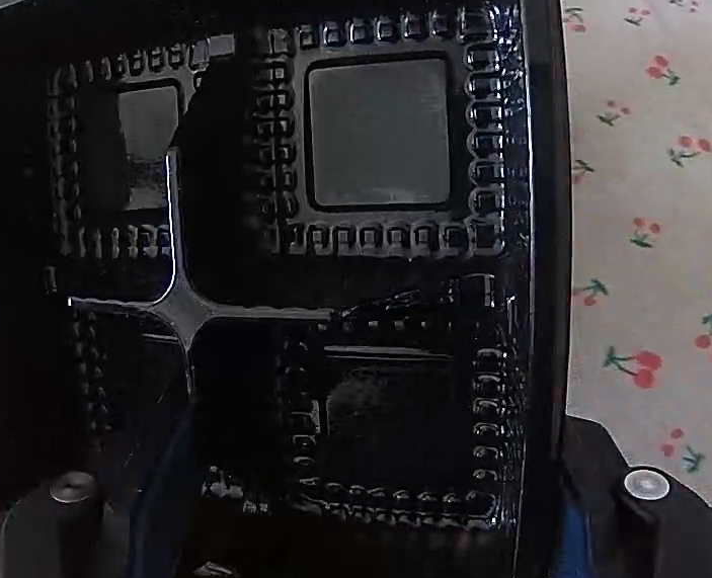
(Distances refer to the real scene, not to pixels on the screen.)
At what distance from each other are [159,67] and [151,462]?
2.54 inches

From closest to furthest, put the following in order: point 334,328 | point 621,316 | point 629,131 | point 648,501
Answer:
point 648,501 < point 334,328 < point 621,316 < point 629,131

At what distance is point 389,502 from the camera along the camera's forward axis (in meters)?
0.099

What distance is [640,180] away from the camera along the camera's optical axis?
20.1cm

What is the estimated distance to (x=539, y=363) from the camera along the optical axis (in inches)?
2.88

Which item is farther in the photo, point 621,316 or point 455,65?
point 621,316

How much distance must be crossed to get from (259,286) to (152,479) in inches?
1.32

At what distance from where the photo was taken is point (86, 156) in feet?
0.347

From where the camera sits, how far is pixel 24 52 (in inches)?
3.89

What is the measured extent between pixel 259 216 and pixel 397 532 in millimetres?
57

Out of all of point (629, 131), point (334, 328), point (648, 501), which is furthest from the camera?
point (629, 131)

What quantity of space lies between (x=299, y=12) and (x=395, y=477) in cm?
7.5

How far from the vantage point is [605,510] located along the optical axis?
2.91 inches

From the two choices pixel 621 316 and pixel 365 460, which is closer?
pixel 365 460

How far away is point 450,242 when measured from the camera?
0.296 ft

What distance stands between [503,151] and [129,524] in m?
0.073

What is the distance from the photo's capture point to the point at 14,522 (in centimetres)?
6.8

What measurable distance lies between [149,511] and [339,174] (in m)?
0.055

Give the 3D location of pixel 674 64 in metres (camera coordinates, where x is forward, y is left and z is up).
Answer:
(0.219, -0.131, 0.088)

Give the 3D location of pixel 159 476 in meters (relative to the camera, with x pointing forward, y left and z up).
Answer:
(0.081, 0.027, -0.026)

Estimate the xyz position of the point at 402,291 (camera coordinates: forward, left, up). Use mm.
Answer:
(92, -7, 0)

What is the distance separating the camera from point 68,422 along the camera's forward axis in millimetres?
121

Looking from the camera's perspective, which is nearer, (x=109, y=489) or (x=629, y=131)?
(x=109, y=489)
